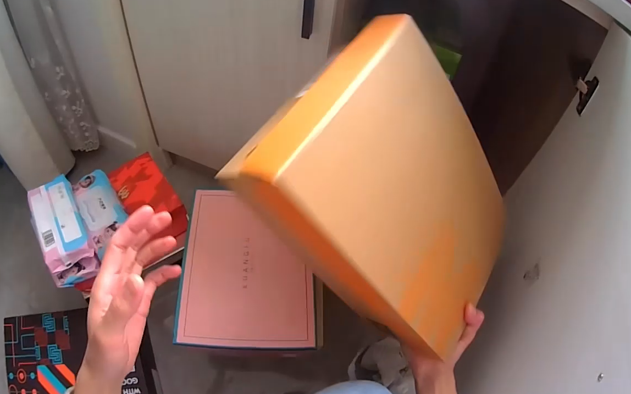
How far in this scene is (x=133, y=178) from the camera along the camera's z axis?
0.61m

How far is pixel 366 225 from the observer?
0.27 metres

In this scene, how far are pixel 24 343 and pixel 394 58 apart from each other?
79.4 cm

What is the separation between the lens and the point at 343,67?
10.79 inches

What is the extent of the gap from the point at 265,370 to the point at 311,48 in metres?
1.16

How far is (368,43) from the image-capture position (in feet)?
0.93

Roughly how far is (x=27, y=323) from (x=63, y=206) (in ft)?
0.94

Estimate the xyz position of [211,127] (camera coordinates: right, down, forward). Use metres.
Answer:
(-0.209, -0.141, 0.653)

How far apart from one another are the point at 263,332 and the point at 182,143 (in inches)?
18.66

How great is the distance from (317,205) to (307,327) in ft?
1.01

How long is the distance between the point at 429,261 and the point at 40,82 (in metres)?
0.88

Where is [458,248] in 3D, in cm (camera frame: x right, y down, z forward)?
(16.1, 5.9, 35.4)

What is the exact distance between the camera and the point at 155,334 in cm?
63.2

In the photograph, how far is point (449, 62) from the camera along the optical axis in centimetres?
63.4

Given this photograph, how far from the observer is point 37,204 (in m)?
0.46

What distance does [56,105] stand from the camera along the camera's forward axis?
2.130ft

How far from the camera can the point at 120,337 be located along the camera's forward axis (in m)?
0.21

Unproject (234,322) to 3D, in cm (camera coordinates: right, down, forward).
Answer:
(-11.5, 18.9, 47.0)
